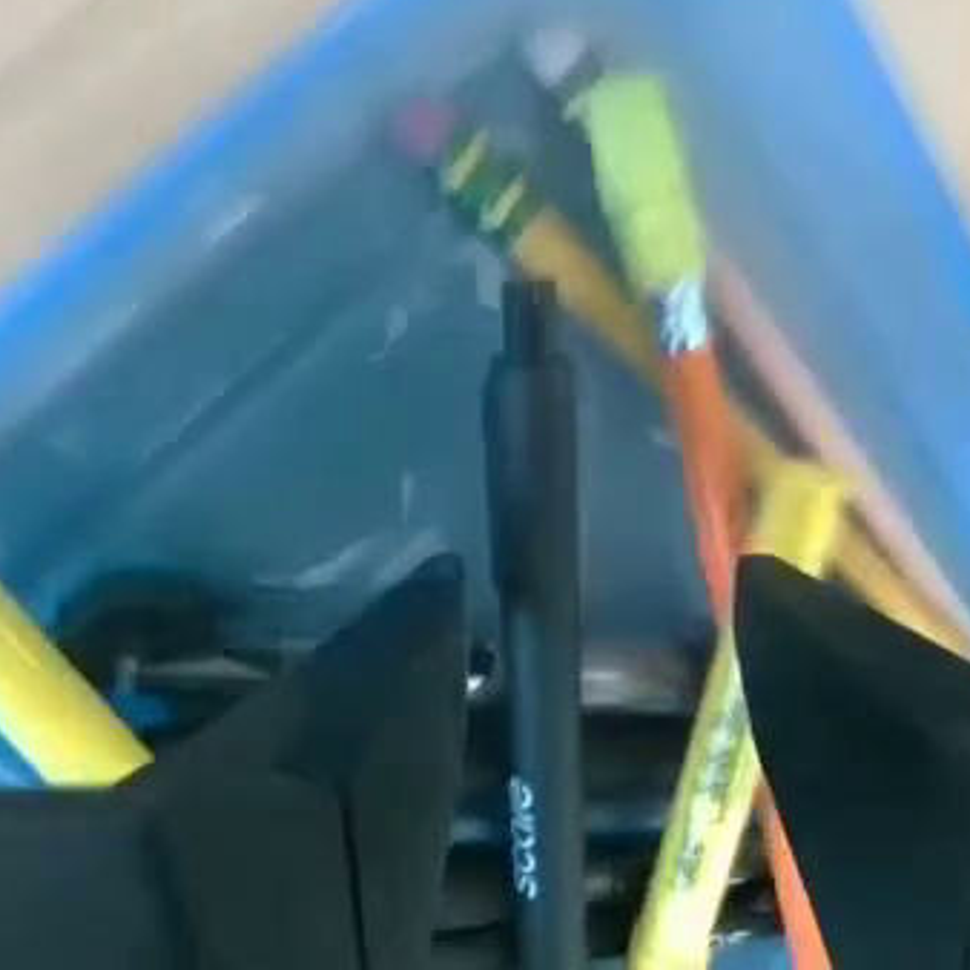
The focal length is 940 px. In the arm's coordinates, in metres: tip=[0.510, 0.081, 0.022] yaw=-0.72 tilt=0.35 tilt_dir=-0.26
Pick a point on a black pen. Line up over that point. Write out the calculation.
Black pen: at (538, 512)
Spot straight below the gripper: (549, 586)
Offset right in the picture ≈ -0.002 m
Offset up in the picture ≈ 0.009 m
Picture right, in the arm's axes = (cos(yaw), sin(yaw)) = (cos(-0.72), sin(-0.72)) = (0.752, -0.659)
Picture up, in the arm's axes = (-sin(yaw), cos(yaw)) = (0.659, 0.752)
Move = offset right · picture right + offset up · picture up = -0.002 · (0.752, -0.659) + 0.009 · (0.659, 0.752) = (0.004, 0.008) m
Target = tip + move = (0.510, 0.081) + (0.004, 0.008) = (0.514, 0.089) m
Length of the move = √(0.004² + 0.008²) = 0.009 m
Lined up to begin with (within 0.02 m)? 0.009 < 0.02, so yes
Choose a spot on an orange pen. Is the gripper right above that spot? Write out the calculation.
Orange pen: at (710, 483)
Spot straight below the gripper: (549, 586)
Offset right in the picture ≈ 0.023 m
Offset up in the picture ≈ 0.011 m
Picture right, in the arm's axes = (cos(yaw), sin(yaw)) = (cos(-0.72), sin(-0.72)) = (0.752, -0.659)
Picture up, in the arm's axes = (-sin(yaw), cos(yaw)) = (0.659, 0.752)
Move = offset right · picture right + offset up · picture up = 0.023 · (0.752, -0.659) + 0.011 · (0.659, 0.752) = (0.025, -0.007) m
Target = tip + move = (0.510, 0.081) + (0.025, -0.007) = (0.535, 0.074) m
Length of the move = √(0.025² + (-0.007)²) = 0.026 m
Lined up (within 0.02 m)? 0.026 ≥ 0.02, so no
